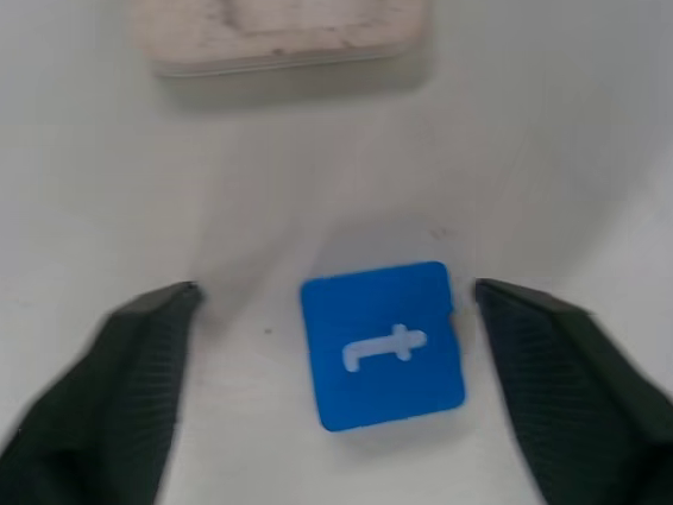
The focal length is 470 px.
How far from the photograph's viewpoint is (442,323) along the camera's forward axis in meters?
0.10

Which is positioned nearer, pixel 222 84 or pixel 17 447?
pixel 17 447

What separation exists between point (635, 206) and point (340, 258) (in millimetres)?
72

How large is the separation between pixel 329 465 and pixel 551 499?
0.04m

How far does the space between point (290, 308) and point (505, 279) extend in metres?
0.05

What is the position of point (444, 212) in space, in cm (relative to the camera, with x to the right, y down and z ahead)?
(2.4, -0.9, 10.7)

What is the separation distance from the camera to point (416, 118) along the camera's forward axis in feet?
0.34

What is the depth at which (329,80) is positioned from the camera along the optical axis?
100 millimetres

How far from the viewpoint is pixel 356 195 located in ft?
0.34

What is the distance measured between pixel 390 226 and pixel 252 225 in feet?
0.10

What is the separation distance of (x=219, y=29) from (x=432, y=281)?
0.212 feet

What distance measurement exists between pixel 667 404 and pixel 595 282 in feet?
0.17

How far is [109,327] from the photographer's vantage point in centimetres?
7.1

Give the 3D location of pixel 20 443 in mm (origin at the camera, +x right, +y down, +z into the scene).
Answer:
(-42, 26, 60)

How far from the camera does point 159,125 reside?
9.7 cm

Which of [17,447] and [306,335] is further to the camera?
[306,335]

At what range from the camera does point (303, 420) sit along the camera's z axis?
0.10 meters

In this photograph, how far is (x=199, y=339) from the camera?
9.9 centimetres

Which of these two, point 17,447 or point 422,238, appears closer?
point 17,447

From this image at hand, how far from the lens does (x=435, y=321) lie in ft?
0.32

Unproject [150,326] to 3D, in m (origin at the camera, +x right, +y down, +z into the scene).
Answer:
(-0.029, 0.011, 0.071)
